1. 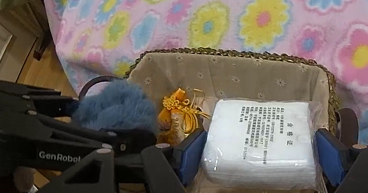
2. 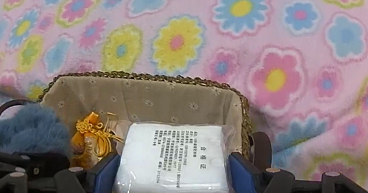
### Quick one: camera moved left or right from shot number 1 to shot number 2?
right

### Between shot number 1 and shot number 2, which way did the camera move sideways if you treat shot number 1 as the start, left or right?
right

